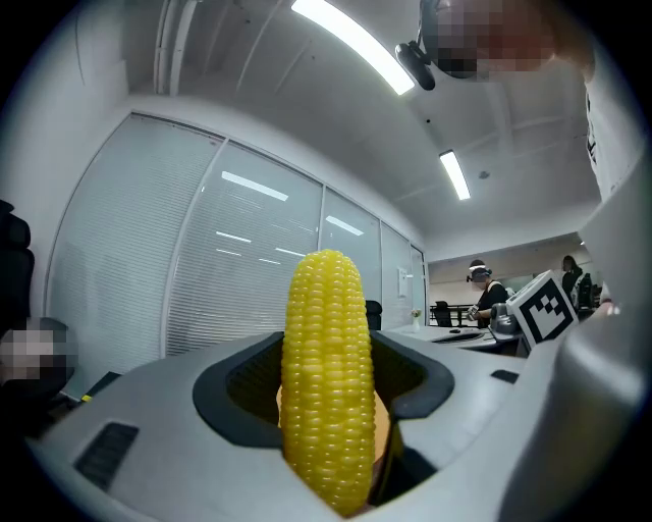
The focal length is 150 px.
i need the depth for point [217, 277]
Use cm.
89.6 cm
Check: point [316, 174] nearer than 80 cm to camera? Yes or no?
No
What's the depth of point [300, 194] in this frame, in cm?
143.1 cm
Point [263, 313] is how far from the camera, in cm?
104.9 cm
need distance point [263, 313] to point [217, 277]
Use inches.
16.1 in
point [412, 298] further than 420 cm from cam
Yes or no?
No
